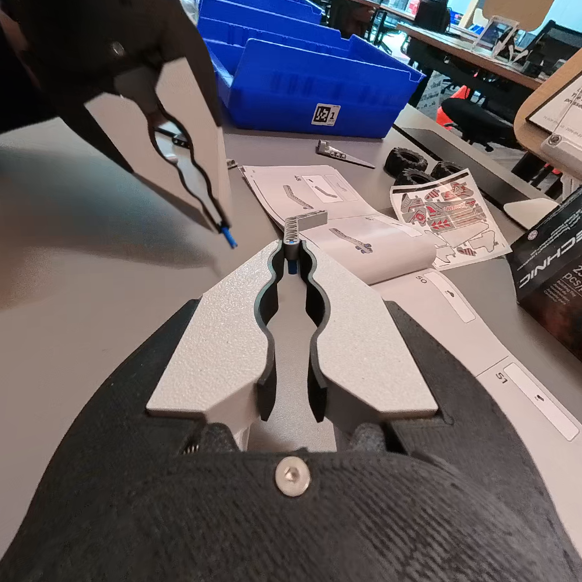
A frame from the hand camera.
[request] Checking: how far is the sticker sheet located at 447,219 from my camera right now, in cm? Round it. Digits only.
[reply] 34
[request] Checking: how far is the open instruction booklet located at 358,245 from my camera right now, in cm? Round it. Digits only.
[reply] 24
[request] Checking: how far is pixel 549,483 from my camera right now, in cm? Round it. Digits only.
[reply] 18
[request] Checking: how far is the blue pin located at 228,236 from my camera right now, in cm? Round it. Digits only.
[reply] 21
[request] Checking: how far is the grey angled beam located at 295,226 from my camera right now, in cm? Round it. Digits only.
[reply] 15
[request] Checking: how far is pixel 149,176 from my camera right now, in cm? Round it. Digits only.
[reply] 18
